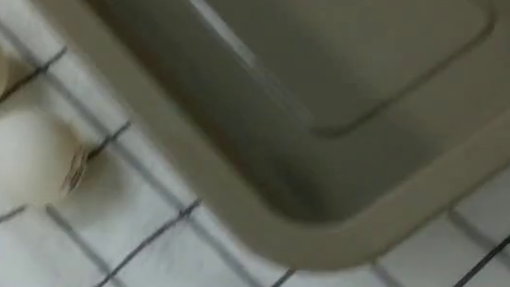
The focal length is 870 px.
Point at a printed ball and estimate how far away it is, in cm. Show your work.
Location: (34, 157)
Opposite edges: (12, 201), (50, 117)
Span in the image = √((50 − 12)² + (201 − 117)²) = 92 px
Real span ≈ 3.6 cm
Depth = focal length × real span ÷ span in the image = 870 × 3.6 ÷ 92 = 34.0 cm
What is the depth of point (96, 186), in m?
0.36
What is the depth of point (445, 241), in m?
0.34
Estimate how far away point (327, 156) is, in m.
0.36
